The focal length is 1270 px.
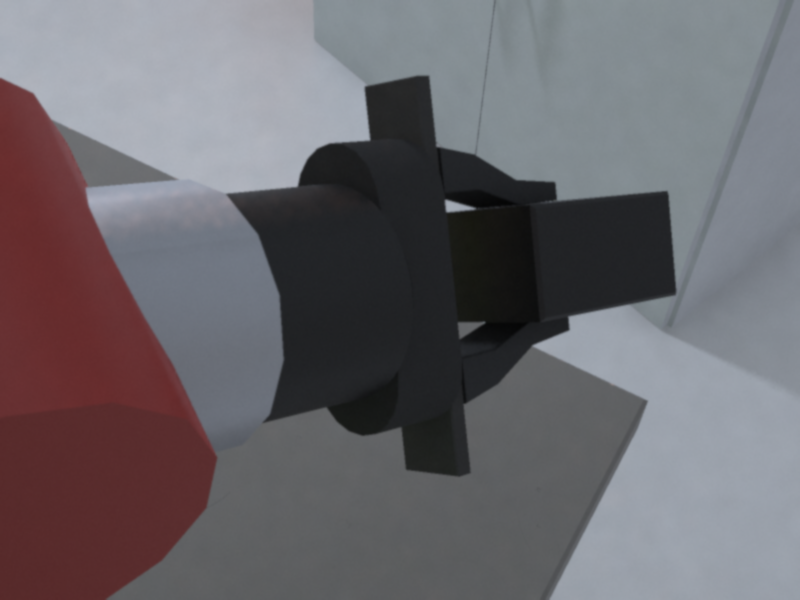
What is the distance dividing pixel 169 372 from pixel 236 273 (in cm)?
3.9

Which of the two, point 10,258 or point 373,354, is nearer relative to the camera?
point 10,258

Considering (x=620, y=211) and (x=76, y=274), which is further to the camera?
(x=620, y=211)

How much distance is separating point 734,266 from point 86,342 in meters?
1.56

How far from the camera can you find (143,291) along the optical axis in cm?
28.3

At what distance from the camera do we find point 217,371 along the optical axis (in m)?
0.29

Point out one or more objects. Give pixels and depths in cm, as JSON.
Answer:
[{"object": "block", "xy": [561, 257], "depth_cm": 39.4}]

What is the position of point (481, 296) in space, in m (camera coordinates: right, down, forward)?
(0.026, -0.001, 0.406)

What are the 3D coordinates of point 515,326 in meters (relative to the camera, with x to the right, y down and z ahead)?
(0.037, 0.008, 0.406)

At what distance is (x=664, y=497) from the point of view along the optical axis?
1.55 m

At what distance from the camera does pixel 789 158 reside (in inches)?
61.93

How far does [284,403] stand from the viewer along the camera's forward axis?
32.7 cm

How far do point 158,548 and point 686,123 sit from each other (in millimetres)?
1229

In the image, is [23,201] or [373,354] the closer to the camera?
[23,201]

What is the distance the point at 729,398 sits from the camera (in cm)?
164.1

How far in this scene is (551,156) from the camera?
167.2cm

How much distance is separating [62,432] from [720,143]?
1.26 m

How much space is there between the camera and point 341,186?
1.166 ft
